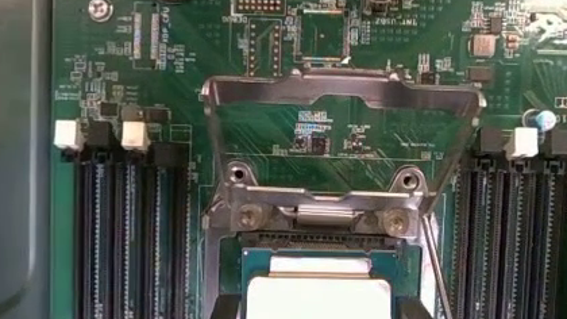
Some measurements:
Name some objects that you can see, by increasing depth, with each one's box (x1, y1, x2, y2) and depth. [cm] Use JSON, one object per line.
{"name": "silver screw", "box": [382, 208, 410, 237], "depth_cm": 16.9}
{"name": "silver screw", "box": [238, 204, 265, 230], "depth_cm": 17.1}

